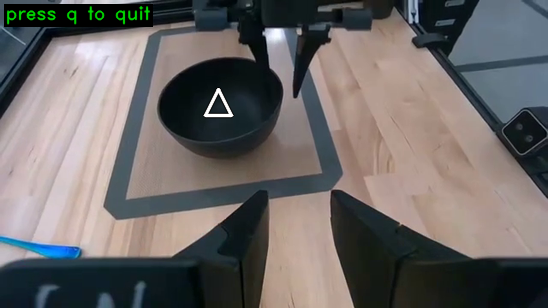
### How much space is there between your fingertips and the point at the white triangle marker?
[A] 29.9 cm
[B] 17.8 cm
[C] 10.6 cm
A

